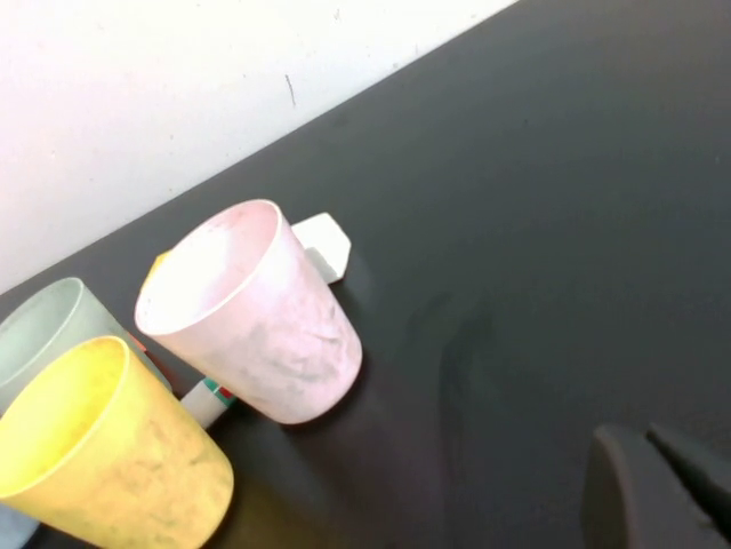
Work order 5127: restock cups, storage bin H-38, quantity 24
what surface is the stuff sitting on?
A dark, matte flat surface

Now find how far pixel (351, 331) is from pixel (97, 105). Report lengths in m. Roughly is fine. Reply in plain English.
The distance is about 0.30 m.

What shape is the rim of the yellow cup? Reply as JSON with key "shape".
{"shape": "round"}

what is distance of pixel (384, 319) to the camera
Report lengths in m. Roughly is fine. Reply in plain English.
That's 0.30 m.

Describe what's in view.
Several scuffed plastic cups, including a pink, a yellow and a pale green one, sit on a dark surface beside a white wall, with a few small objects partly hidden behind them and part of a dark gripper at the lower right.

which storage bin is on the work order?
The storage bin is H-38.

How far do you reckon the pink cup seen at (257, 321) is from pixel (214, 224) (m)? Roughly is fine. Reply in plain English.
Roughly 0.06 m.

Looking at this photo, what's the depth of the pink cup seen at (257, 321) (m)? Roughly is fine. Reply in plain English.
I'd estimate 0.23 m.

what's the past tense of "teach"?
The past tense of "teach" is "taught".

